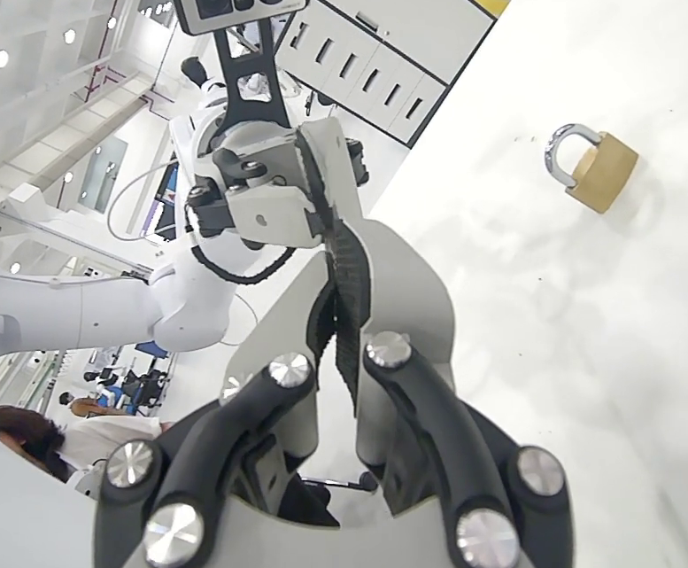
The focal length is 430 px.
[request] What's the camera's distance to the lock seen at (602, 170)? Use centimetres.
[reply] 27.3
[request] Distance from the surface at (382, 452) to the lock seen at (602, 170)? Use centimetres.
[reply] 26.3
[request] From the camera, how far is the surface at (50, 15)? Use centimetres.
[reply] 421.9
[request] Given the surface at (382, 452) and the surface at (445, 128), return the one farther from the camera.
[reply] surface at (445, 128)
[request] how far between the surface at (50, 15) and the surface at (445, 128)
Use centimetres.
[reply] 583.8
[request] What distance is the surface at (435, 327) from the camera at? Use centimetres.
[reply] 9.9
